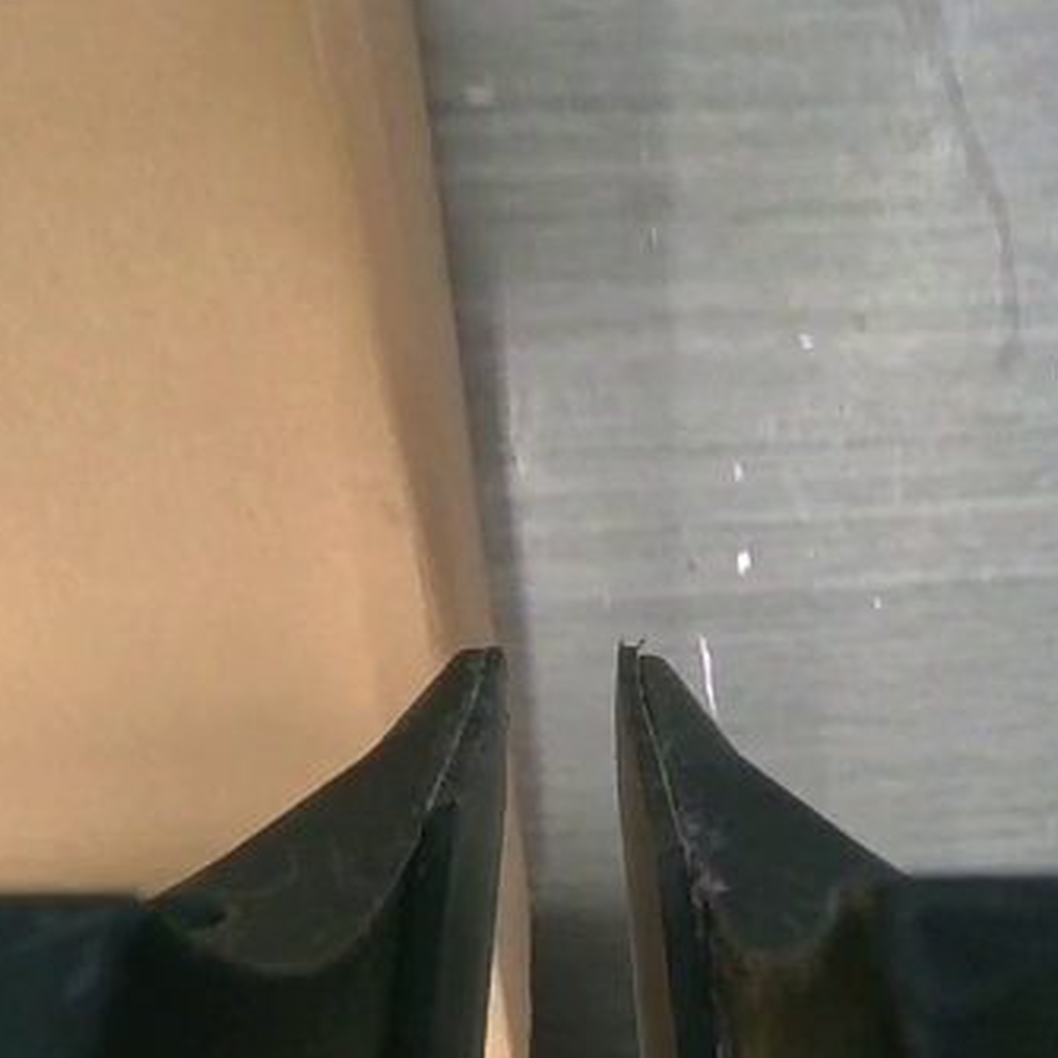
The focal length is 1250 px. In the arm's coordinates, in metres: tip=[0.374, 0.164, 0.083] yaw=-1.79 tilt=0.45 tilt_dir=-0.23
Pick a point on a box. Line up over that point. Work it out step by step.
Box: at (26, 524)
Going straight down, the gripper lands at: (554, 459)
Error right in the image ~ -0.092 m
Error up in the image ~ -0.011 m
Image right, in the arm's axes = (cos(yaw), sin(yaw)) = (cos(-1.79), sin(-1.79)) = (-0.217, -0.976)
Image up, in the arm's axes = (-sin(yaw), cos(yaw)) = (0.976, -0.217)
Move = error right * image right + error up * image up = -0.092 * (-0.217, -0.976) + (-0.011) * (0.976, -0.217) = (0.009, 0.092) m
Goal = tip + move = (0.374, 0.164) + (0.009, 0.092) = (0.383, 0.256) m
Distance to move = sqrt(0.009**2 + 0.092**2) = 0.092 m
Lined up already (within 0.02 m)? 0.092 >= 0.02, so no
